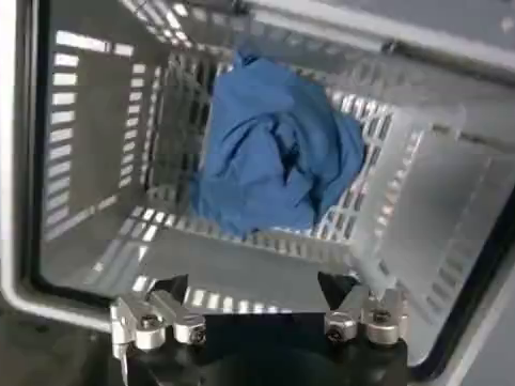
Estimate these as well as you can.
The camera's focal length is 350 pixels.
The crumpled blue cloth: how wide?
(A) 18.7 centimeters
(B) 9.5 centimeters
(A)
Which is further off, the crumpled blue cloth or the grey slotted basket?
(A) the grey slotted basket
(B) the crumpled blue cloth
(B)
